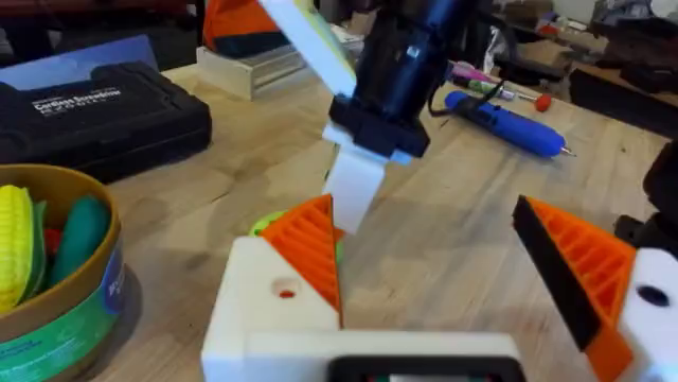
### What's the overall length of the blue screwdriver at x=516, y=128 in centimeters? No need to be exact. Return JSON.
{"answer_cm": 23}

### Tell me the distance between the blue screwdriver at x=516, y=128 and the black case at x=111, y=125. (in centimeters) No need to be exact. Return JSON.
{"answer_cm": 56}

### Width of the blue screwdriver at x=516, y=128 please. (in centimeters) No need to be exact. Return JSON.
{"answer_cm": 4}

